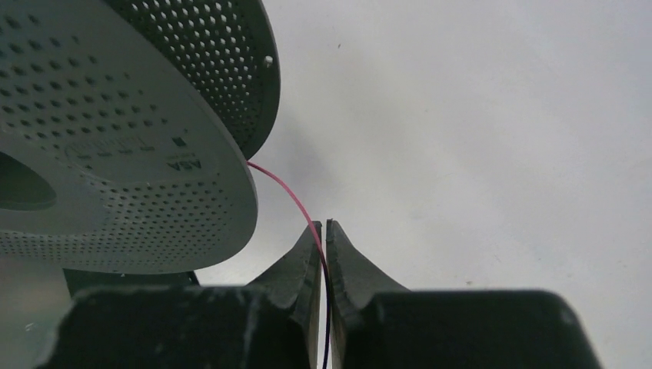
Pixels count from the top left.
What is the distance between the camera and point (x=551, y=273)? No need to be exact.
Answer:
12 inches
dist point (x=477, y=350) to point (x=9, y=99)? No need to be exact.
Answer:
4 inches
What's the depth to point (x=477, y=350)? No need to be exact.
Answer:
1 inch
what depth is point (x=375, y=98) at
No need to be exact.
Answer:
15 inches
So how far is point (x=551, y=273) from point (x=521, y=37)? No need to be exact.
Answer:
10 inches
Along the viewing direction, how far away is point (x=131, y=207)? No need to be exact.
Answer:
5 inches
